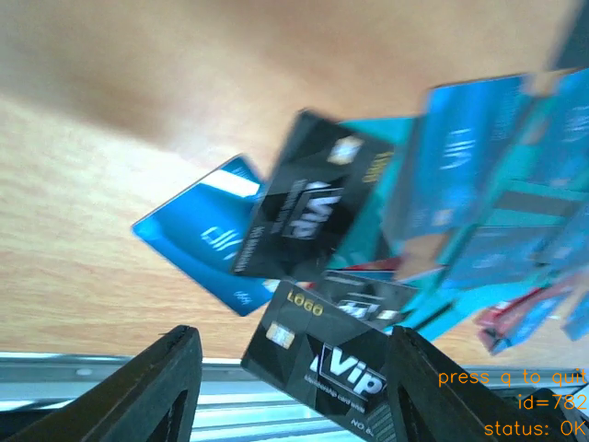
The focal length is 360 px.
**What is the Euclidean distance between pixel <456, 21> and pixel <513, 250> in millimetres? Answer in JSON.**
{"value_mm": 179}

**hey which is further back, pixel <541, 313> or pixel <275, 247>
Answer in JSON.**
{"value": "pixel <541, 313>"}

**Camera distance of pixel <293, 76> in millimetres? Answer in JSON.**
{"value_mm": 126}

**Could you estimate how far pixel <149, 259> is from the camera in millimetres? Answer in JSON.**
{"value_mm": 153}

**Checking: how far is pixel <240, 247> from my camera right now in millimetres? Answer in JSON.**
{"value_mm": 165}

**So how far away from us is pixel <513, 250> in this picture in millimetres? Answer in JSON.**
{"value_mm": 252}

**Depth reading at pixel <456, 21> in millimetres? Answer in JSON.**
{"value_mm": 134}

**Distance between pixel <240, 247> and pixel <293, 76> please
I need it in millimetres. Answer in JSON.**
{"value_mm": 78}

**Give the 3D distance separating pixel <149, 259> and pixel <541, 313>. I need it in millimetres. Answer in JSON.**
{"value_mm": 376}

